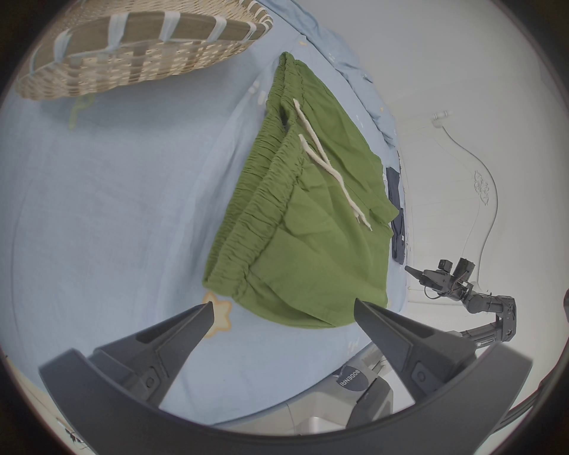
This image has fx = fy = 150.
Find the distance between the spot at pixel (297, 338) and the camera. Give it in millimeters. 162 mm
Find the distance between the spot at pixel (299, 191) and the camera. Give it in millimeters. 135 mm
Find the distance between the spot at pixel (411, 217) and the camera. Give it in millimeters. 828 mm
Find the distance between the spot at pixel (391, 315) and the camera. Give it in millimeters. 63 mm
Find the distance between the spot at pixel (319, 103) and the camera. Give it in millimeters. 180 mm
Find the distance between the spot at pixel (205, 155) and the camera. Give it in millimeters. 114 mm
